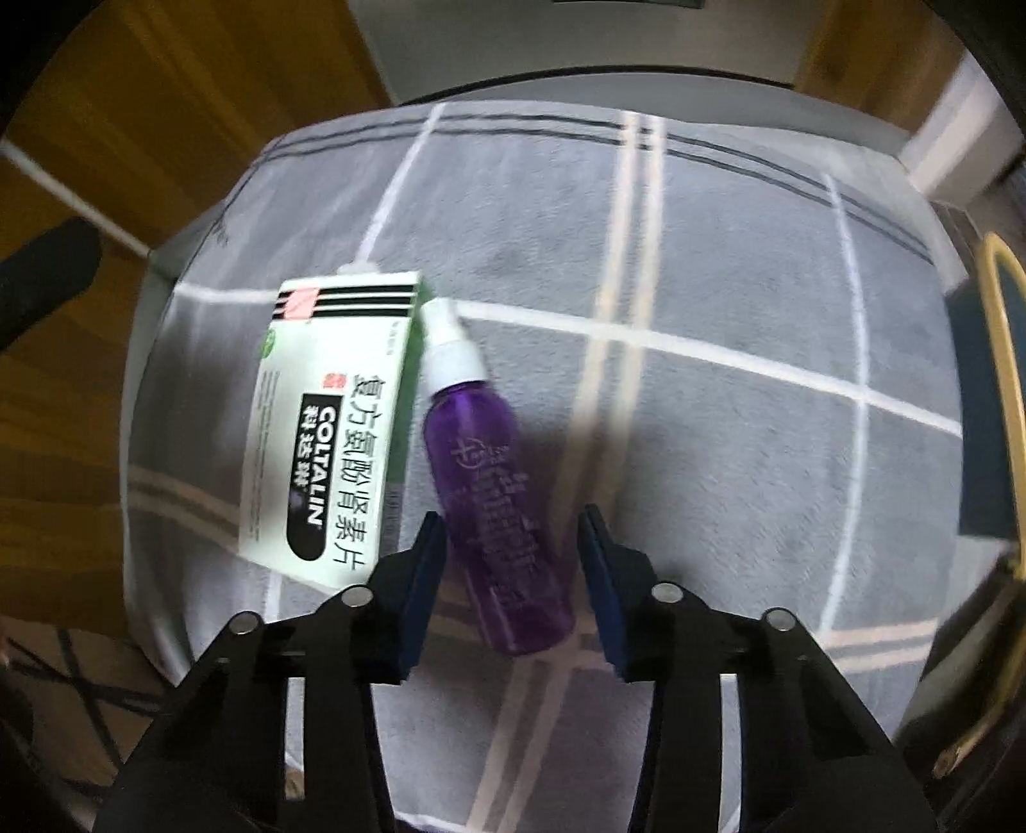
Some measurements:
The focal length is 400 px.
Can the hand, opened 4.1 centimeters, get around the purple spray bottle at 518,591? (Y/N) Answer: Y
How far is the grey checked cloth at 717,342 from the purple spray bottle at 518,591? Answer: It's about 12.1 centimeters.
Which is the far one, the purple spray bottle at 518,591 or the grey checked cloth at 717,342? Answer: the grey checked cloth
